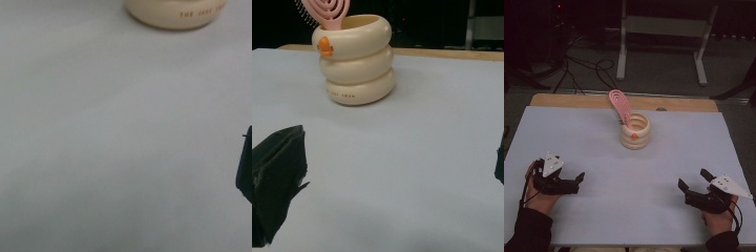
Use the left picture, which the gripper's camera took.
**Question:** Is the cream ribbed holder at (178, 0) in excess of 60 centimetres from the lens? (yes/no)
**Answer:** No.

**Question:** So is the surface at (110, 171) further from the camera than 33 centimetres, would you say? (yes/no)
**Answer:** No.

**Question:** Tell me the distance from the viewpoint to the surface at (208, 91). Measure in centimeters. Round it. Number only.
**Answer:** 23

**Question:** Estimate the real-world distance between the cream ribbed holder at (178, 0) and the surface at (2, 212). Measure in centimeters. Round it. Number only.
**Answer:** 23

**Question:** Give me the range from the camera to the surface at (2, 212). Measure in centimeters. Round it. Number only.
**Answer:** 15

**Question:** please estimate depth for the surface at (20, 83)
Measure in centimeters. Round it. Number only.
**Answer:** 21

